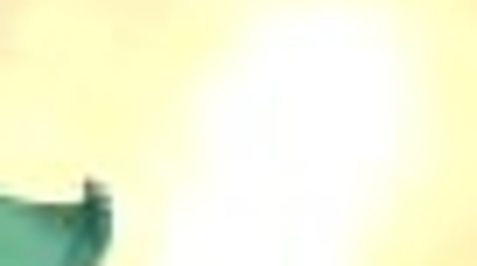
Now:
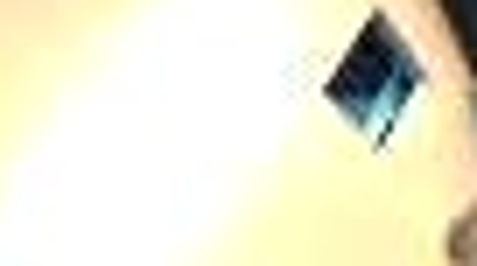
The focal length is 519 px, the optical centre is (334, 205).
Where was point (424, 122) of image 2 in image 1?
out of view
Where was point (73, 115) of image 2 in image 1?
[335, 258]
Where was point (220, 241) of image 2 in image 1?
out of view
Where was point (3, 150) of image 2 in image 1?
out of view
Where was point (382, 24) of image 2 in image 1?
out of view
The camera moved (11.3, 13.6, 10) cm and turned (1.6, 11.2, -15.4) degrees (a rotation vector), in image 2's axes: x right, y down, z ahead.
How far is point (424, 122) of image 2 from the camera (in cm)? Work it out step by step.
Same point in image 1: out of view, so can't triangulate
Depth by eye: about 77.3 cm
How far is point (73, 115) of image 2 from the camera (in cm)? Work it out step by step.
Same point in image 1: (335, 258)
Lens distortion: too large to triangulate
Depth by eye: about 43.1 cm
